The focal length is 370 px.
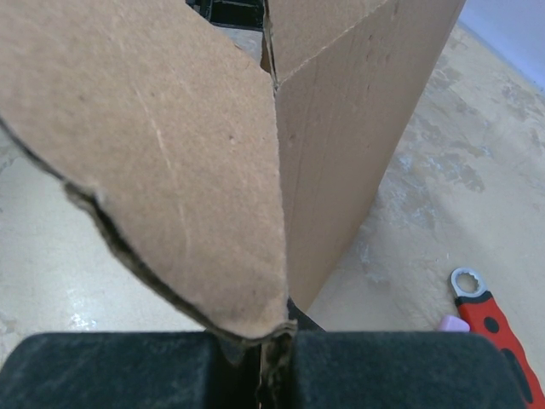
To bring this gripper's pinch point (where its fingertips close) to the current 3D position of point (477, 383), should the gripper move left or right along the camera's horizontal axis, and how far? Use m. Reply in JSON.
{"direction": "right", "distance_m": 0.020}

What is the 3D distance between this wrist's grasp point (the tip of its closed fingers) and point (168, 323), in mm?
217

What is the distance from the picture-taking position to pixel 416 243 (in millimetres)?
374

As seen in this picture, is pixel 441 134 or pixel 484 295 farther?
pixel 441 134

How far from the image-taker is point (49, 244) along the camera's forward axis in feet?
1.215

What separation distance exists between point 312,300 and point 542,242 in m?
0.248

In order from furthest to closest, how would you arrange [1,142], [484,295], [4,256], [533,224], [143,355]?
[1,142] → [533,224] → [4,256] → [484,295] → [143,355]

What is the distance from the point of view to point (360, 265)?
0.361 meters

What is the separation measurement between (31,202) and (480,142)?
524 mm

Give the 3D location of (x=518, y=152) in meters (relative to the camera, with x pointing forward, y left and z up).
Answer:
(0.441, -0.294, 0.062)

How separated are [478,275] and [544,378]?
9.5 centimetres

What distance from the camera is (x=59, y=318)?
330mm

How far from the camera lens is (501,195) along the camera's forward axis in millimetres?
407

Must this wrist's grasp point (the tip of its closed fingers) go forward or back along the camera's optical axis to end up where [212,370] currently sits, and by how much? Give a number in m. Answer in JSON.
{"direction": "back", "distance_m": 0.110}

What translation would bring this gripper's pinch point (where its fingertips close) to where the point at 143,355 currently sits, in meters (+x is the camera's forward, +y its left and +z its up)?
(-0.115, 0.009, 0.015)

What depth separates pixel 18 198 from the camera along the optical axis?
0.400m

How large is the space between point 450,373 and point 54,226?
0.426 metres

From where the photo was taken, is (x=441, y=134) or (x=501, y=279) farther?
(x=441, y=134)

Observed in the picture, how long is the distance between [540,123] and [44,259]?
1.960 feet

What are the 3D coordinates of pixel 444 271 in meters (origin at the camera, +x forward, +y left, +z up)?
(0.358, -0.167, -0.065)

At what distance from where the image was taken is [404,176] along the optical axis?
420 millimetres

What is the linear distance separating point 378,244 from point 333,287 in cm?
6.7

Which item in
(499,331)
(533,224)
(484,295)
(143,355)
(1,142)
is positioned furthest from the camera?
(1,142)

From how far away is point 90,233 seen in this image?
376mm

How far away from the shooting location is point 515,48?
0.549 meters

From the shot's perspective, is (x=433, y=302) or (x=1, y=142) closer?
(x=433, y=302)

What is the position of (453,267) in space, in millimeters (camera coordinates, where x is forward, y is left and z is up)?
(359, -176, -62)
